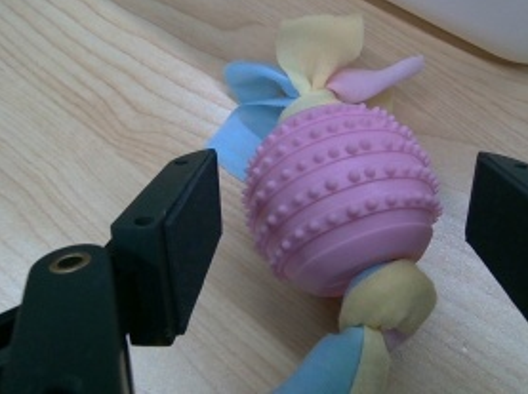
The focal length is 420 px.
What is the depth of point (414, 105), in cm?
17.4
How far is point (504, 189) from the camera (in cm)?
8.6
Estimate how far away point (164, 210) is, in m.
0.07
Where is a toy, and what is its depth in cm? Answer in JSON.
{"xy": [342, 200], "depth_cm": 9.9}
